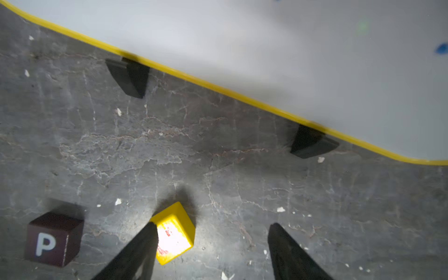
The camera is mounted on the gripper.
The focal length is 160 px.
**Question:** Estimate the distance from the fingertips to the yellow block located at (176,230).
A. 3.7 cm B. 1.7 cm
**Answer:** A.

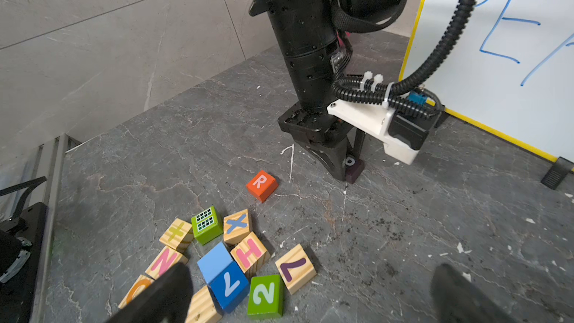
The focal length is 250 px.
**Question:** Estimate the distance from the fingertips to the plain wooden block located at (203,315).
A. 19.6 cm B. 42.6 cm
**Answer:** A.

